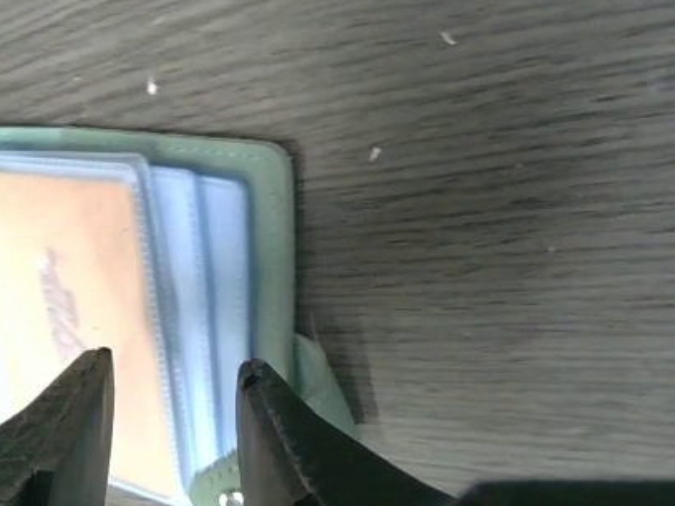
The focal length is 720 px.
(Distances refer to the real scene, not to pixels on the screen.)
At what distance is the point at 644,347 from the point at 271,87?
0.259ft

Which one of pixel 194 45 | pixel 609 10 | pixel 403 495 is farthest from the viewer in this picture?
pixel 194 45

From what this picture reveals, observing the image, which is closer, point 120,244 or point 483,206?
point 483,206

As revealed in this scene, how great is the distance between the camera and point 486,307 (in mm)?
139

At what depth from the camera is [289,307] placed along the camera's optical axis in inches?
5.93

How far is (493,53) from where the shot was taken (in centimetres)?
12.2

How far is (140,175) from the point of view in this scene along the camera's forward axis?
147mm

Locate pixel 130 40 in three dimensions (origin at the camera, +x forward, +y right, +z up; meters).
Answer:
(0.145, -0.043, 0.044)

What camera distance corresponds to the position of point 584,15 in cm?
11.6

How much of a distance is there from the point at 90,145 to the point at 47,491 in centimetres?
10.2

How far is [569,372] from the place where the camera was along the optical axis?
0.138 metres

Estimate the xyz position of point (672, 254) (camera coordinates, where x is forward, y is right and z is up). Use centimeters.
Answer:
(12.4, 5.1, -0.1)

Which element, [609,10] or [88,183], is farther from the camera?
[88,183]

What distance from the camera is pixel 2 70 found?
160 mm

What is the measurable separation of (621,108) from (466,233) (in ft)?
0.101

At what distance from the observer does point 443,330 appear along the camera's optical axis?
0.472 ft

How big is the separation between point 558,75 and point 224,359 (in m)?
0.086

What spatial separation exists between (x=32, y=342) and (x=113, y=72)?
0.250ft

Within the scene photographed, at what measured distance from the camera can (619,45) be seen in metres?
0.116

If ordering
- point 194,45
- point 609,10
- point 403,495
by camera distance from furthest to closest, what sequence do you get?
1. point 194,45
2. point 609,10
3. point 403,495

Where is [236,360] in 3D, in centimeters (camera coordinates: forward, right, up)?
(15.7, -2.3, -2.4)

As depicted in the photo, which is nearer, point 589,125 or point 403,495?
point 403,495

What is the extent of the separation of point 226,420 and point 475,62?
0.094m
